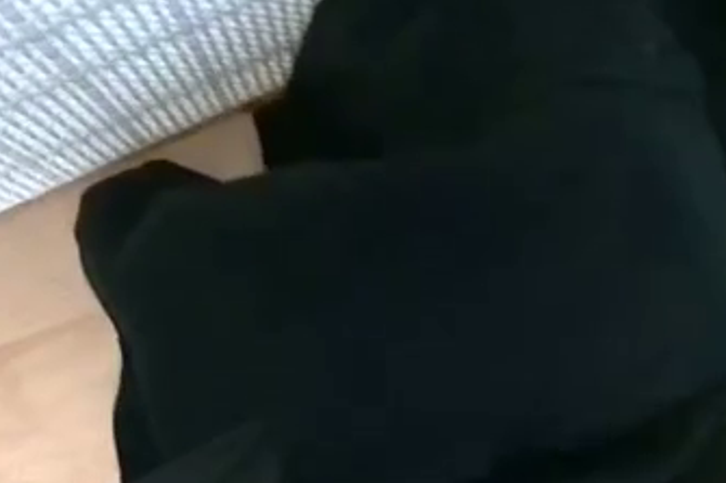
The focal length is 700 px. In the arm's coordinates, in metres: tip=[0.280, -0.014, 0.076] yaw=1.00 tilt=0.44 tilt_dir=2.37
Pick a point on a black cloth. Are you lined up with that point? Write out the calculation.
Black cloth: pixel (464, 293)
Where the gripper would land: (454, 422)
Offset right in the picture: about 0.002 m
Offset up in the picture: about 0.028 m
Picture right, in the arm's axes = (cos(yaw), sin(yaw)) = (cos(1.00), sin(1.00)) = (0.540, 0.841)
Picture up, in the arm's axes = (-sin(yaw), cos(yaw)) = (-0.841, 0.540)
Move = offset right * picture right + offset up * picture up = 0.002 * (0.540, 0.841) + 0.028 * (-0.841, 0.540) = (-0.022, 0.017) m
New position = tip + move = (0.280, -0.014) + (-0.022, 0.017) = (0.258, 0.003) m
Distance to move = sqrt((-0.022)^2 + 0.017^2) = 0.028 m
Lined up (within 0.02 m)? 0.028 >= 0.02, so no
